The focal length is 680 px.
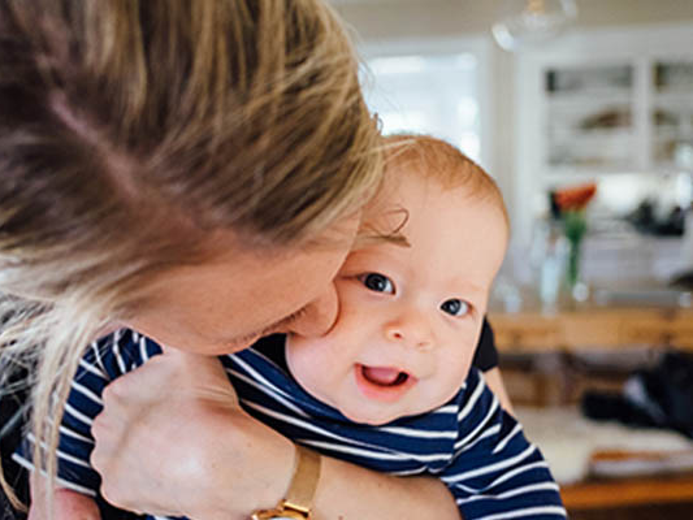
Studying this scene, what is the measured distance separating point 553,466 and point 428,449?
59.9 inches

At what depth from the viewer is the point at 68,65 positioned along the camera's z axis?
1.22 ft

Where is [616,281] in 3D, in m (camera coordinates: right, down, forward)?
(1.23, 0.10, 3.18)

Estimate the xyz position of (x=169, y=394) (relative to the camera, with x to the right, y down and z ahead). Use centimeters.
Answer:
(-19, 14, 72)

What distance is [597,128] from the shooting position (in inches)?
227

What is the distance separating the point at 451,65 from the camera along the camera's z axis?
717 centimetres

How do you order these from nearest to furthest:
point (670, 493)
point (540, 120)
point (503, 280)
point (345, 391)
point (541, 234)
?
1. point (345, 391)
2. point (670, 493)
3. point (503, 280)
4. point (541, 234)
5. point (540, 120)

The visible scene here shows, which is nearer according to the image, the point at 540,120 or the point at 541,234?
the point at 541,234

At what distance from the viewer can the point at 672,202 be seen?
19.4 feet

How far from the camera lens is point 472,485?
32.6 inches

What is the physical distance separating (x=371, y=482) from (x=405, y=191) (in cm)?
32

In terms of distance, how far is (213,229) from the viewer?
44 cm

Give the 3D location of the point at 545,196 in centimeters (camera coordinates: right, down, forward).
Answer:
(166, -53, 578)

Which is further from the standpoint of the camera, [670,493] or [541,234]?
[541,234]

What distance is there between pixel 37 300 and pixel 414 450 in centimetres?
45

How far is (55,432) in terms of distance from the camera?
61cm

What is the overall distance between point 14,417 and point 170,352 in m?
0.18

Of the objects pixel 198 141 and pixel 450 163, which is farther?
pixel 450 163

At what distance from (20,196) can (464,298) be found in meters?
0.50

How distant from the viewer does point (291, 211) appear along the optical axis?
45 centimetres

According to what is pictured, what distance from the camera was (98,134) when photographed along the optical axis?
0.39m

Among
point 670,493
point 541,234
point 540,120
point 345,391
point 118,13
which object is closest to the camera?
point 118,13

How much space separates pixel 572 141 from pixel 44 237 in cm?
584
